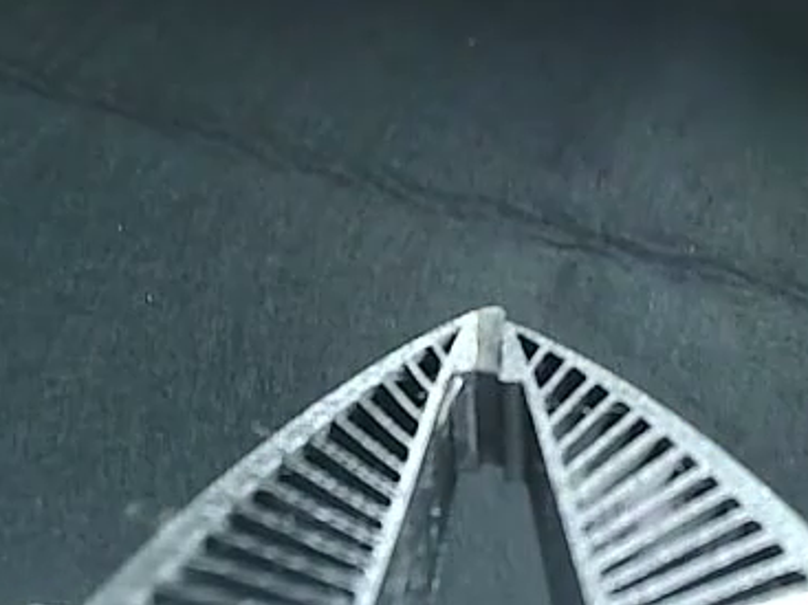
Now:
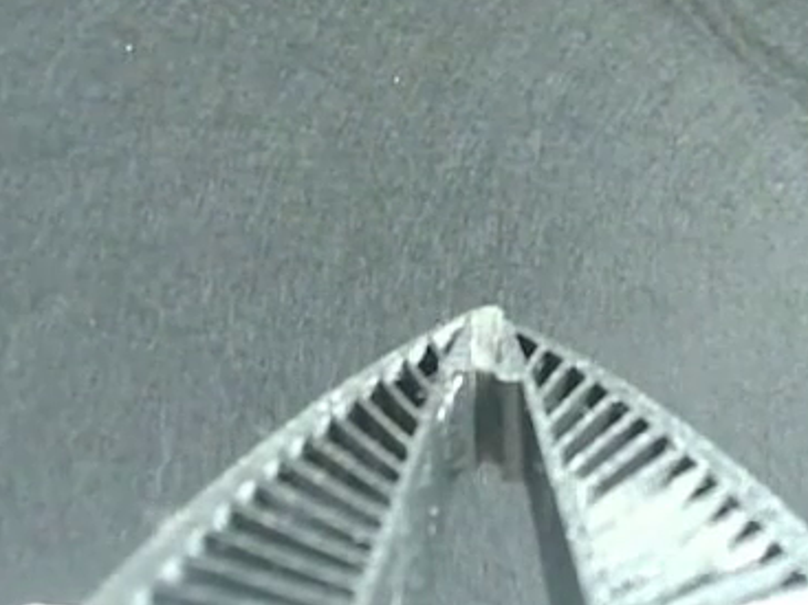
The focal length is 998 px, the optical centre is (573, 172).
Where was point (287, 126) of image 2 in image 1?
[70, 360]
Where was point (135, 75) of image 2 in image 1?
out of view
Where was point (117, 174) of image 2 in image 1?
out of view
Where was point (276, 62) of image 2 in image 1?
[46, 317]
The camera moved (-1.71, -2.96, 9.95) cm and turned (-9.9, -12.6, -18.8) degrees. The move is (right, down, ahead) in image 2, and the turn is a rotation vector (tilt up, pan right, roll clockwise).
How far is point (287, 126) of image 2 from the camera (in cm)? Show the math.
Same point in image 1: (70, 360)
Lens distortion: small
With the camera's turn undone = (70, 360) rotated by (9.9, 12.6, 18.8) degrees = (317, 57)
Parallax in y = 57 - 126 = -69 px
Pixels from centre = 57 - 172 = -115 px
Depth = (focal length * move down - pixels from centre * move ahead) / parallax = (998 * (-2.96) - (-115) * 9.95) / (-69) = (-2954.08 - (-1144.25)) / (-69) = -1809.83 / (-69) = 26.2 cm
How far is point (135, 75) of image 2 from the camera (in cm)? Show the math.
Same point in image 1: out of view, so can't triangulate
Depth ~ 26.8 cm
